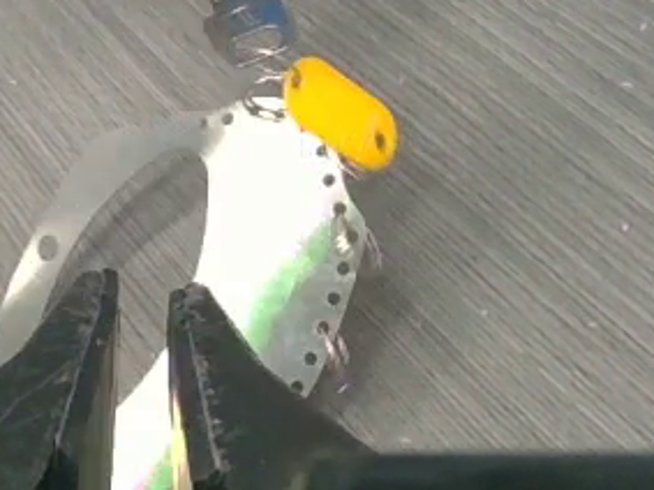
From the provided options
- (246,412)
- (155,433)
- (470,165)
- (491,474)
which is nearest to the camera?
(491,474)

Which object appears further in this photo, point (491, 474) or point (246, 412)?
point (246, 412)

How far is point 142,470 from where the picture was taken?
0.324 meters

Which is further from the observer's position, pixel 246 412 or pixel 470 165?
pixel 470 165

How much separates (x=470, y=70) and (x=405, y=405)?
0.128 metres

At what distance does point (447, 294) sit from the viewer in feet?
1.140

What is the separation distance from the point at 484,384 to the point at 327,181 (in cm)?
8.5

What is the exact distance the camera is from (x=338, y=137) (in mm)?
301

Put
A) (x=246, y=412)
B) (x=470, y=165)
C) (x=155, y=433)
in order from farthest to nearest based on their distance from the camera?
1. (x=470, y=165)
2. (x=155, y=433)
3. (x=246, y=412)

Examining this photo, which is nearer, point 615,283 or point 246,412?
point 246,412

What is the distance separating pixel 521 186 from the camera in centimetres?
35.8

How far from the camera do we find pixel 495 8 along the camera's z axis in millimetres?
389

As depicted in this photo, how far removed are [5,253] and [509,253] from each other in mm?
192

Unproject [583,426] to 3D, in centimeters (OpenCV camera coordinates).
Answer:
(7.6, 5.4, 32.3)

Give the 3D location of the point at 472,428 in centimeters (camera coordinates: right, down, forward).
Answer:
(4.4, 5.7, 32.9)

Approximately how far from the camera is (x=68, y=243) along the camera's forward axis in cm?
37.9

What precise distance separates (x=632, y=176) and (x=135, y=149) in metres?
0.180

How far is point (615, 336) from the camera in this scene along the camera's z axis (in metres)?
0.332

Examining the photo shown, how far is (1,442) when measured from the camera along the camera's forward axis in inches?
3.28

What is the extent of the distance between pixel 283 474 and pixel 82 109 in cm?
35.3

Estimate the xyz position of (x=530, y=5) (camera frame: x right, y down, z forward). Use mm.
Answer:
(74, -90, 386)

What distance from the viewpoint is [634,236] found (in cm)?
34.3

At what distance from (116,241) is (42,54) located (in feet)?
0.350
